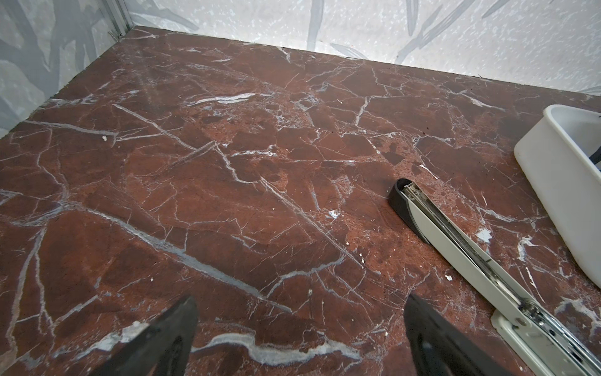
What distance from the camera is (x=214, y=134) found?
0.901 ft

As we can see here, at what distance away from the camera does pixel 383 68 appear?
0.439m

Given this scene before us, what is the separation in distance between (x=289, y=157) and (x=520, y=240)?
28.2 centimetres

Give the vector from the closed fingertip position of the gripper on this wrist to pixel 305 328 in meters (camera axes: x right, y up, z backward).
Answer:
(0.006, -0.055, -0.075)

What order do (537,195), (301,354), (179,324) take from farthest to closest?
(537,195) → (301,354) → (179,324)

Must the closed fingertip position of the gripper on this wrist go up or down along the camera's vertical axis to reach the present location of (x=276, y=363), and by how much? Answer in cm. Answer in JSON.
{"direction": "down", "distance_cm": 7.0}

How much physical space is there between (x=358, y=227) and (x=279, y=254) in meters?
0.088

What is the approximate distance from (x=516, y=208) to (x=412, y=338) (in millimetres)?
293

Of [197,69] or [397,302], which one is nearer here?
[397,302]

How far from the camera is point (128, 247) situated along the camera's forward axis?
186 mm

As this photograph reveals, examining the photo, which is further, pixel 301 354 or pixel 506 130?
pixel 506 130

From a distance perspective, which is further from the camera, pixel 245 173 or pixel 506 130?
pixel 506 130

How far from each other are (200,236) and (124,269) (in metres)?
0.062

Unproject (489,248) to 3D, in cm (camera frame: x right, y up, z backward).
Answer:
(20.7, -6.4, -23.0)

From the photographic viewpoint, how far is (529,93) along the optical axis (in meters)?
0.457

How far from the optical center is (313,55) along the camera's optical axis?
17.05 inches

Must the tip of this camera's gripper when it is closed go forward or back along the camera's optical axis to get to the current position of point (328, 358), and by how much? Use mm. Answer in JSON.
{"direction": "forward", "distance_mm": 66}

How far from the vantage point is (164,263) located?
0.183 metres

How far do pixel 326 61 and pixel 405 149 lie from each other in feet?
0.789

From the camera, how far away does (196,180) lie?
0.763 ft

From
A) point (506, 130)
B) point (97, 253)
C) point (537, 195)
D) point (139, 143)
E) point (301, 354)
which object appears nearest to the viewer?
point (301, 354)

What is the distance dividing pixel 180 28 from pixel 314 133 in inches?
15.62

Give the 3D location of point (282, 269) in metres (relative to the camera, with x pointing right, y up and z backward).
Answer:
(-0.016, -0.070, -0.192)

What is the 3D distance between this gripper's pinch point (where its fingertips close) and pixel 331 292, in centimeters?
10.3

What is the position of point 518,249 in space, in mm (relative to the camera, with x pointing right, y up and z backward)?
(243, -65, -234)

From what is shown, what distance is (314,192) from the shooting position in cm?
24.4

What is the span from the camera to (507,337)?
180 millimetres
